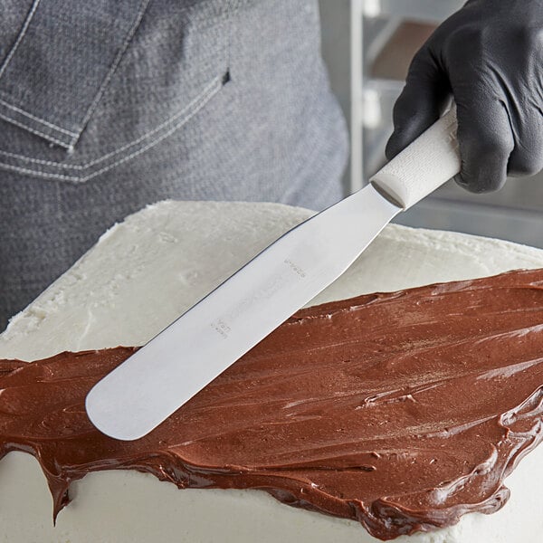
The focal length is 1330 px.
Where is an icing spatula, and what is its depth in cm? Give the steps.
Location: (265, 291)
Edges: (97, 427), (455, 137)
Span in pixels = √((455 - 97)² + (427 - 137)²) = 461 px
Physical span ≈ 24.8 cm
Depth = focal length × physical span / span in pixels = 1330 × 24.8 / 461 = 71.5 cm
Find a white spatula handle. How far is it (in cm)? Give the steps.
Location: (422, 164)
Edges: (390, 195), (456, 123)
Span in pixels = √((456 - 390)² + (195 - 123)²) = 98 px
Physical span ≈ 5.8 cm
Depth = focal length × physical span / span in pixels = 1330 × 5.8 / 98 = 78.7 cm
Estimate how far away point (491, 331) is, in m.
0.724
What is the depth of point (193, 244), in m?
0.849
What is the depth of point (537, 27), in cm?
81.3
